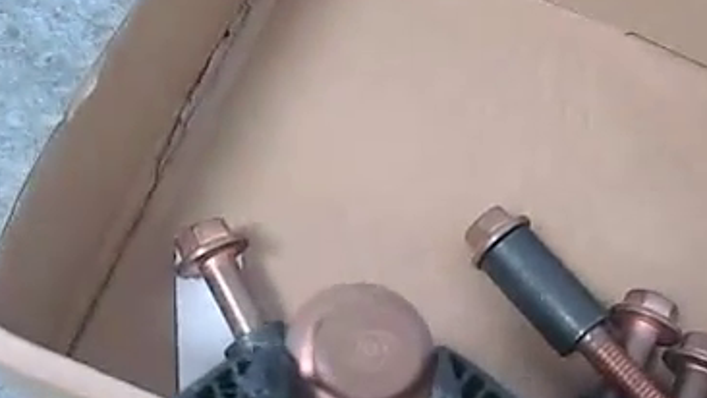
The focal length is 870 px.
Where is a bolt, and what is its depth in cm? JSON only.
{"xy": [207, 246], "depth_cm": 23.8}
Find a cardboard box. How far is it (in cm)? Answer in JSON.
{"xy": [439, 0], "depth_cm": 29.7}
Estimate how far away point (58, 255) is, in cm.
20.1
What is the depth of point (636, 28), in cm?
30.1
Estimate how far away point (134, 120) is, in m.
0.219
